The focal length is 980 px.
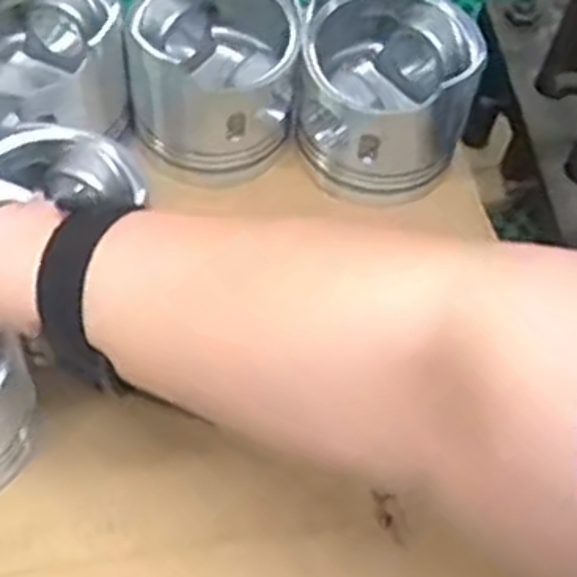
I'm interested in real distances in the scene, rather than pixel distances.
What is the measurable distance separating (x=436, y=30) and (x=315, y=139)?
97mm

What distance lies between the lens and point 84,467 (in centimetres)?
51.3

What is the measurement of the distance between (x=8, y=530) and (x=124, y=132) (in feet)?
0.859

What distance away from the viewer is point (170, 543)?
51.0 centimetres

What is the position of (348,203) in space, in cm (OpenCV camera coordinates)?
(3.8, -5.5, 63.5)

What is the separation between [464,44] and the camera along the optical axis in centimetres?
59.3

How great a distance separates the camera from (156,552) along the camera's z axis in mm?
510

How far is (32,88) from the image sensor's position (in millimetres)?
559

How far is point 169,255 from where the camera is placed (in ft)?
1.124

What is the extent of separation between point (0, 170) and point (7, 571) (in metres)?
0.219

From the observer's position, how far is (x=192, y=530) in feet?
1.677

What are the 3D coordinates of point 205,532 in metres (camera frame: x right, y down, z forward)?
(-0.044, 0.126, 0.511)

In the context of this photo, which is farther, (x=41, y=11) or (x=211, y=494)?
(x=41, y=11)

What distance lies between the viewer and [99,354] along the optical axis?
14.52 inches

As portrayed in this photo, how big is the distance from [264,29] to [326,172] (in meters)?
0.104

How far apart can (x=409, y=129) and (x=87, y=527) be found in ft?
0.980

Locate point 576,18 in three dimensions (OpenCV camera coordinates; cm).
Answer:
(16.9, -16.0, 59.0)

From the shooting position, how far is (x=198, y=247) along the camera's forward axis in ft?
1.103

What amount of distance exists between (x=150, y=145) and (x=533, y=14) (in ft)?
0.909
